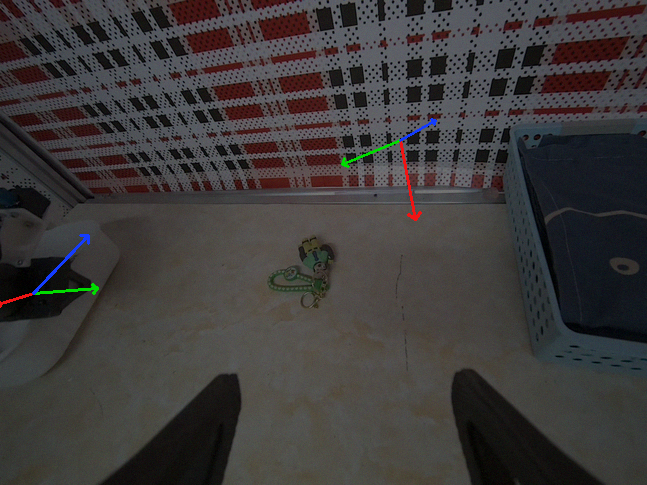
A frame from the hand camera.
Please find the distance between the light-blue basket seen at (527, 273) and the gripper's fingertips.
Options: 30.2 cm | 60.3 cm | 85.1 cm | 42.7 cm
30.2 cm
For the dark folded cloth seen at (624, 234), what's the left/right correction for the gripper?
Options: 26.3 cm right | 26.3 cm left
26.3 cm right
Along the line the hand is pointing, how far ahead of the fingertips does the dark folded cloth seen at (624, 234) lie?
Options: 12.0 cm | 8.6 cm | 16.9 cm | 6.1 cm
16.9 cm
